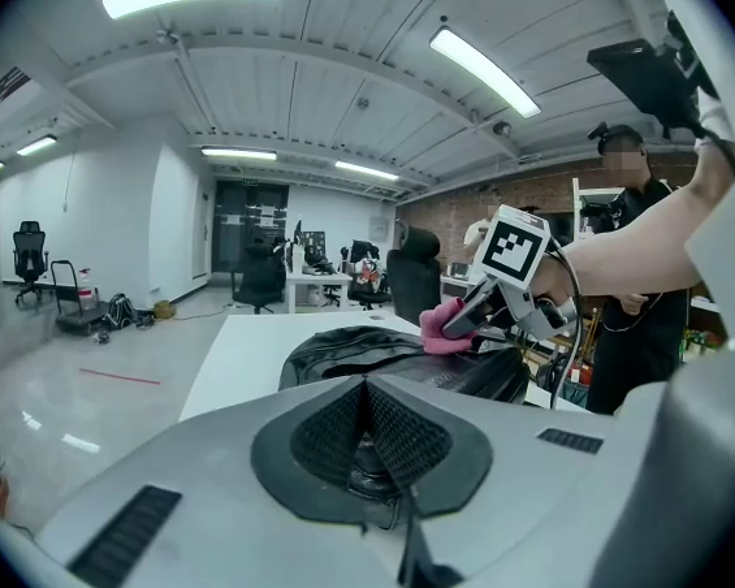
<question>I need the actual distance from the point at column 333, row 249 to the point at column 381, row 119, not the on-screen one. (Unit: m) Answer in a sentence.</question>
<answer>A straight line from the point at column 333, row 249 to the point at column 381, row 119 would be 3.10 meters long.</answer>
<question>Guess how far the point at column 303, row 238 is from the lens. (Unit: m) Answer in a sentence.</question>
<answer>The camera is separated from the point at column 303, row 238 by 1.78 meters.</answer>
<question>Find the distance between the point at column 202, row 223 and the camera. (Unit: m) Answer in a sentence.</question>
<answer>The point at column 202, row 223 appears at a camera distance of 3.33 meters.</answer>
<question>Compared with the point at column 381, row 119, is the point at column 517, row 396 farther from the camera? Write 1 for yes and 0 for no.</question>
<answer>0</answer>
<question>Which is farther out, the point at column 224, row 130 or the point at column 381, row 232? Answer in a sentence.</question>
<answer>Of the point at column 224, row 130 and the point at column 381, row 232, the camera is farther from the point at column 381, row 232.</answer>
<question>distance between the point at column 381, row 232 and the point at column 202, row 223, in m? Answer in a sentence.</question>
<answer>The 3D distance between the point at column 381, row 232 and the point at column 202, row 223 comes to 4.31 meters.</answer>
<question>Using depth, how far is the point at column 224, row 130 from the point at column 517, row 396, in m? Answer in a sentence.</question>
<answer>The vector from the point at column 224, row 130 to the point at column 517, row 396 has a length of 4.13 meters.</answer>
